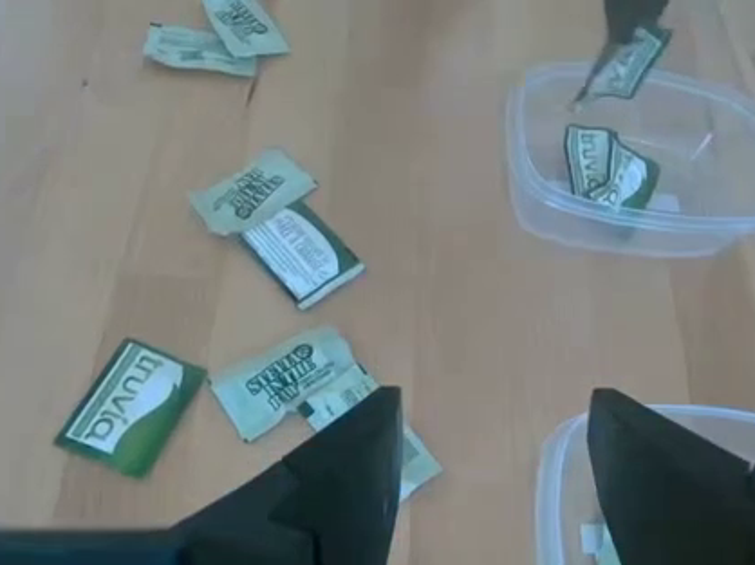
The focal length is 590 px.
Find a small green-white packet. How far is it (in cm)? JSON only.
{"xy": [127, 414], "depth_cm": 24.8}
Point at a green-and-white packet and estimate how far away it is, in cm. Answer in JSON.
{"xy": [271, 183], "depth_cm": 30.8}
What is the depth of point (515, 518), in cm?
25.6
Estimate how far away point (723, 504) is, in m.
0.065
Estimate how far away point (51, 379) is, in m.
0.250
